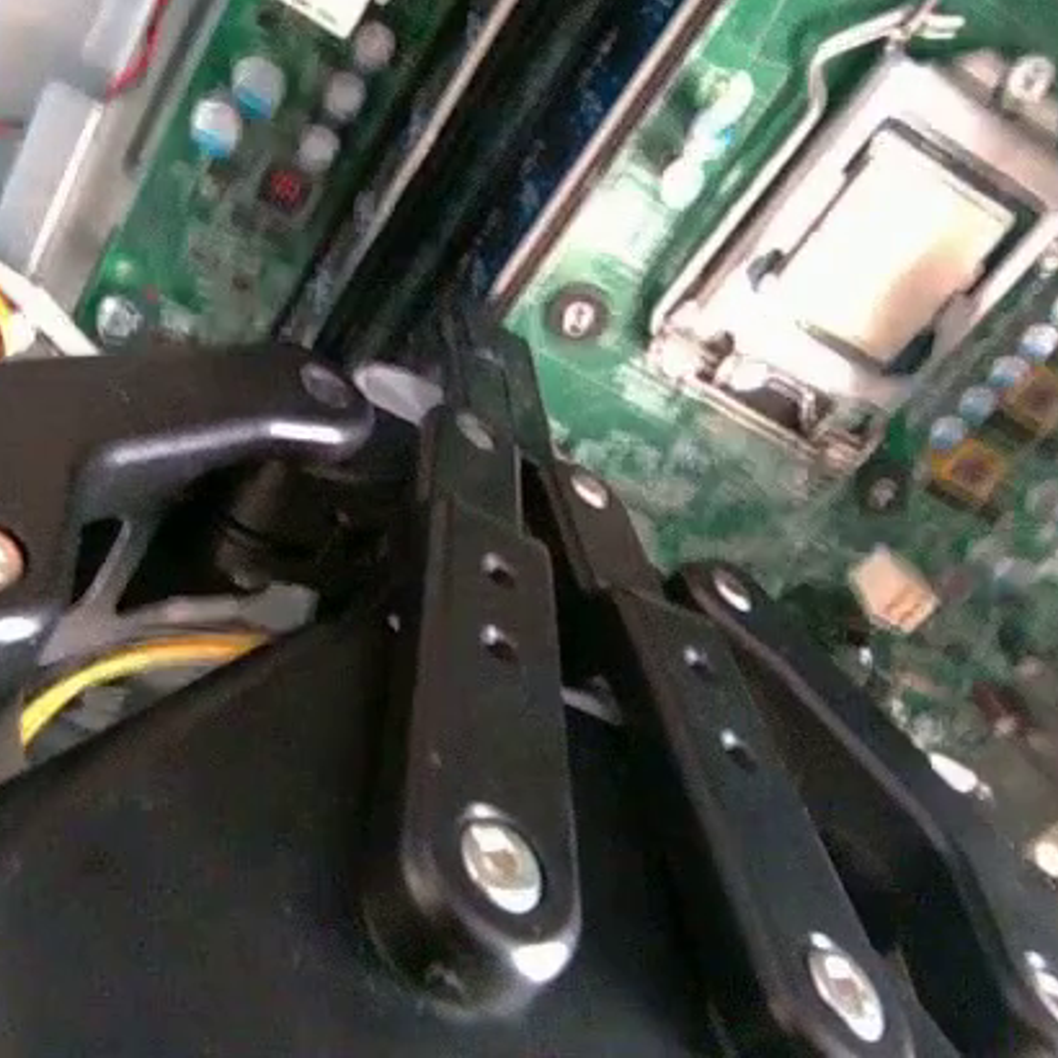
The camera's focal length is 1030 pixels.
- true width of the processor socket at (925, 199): 6.7 centimetres
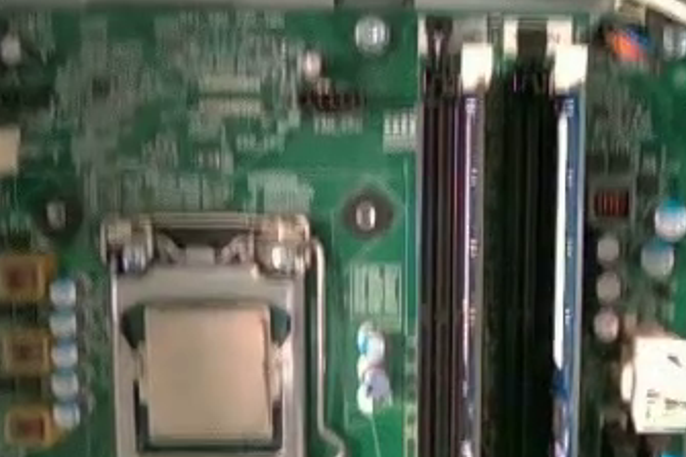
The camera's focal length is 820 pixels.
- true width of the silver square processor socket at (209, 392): 3.2 centimetres
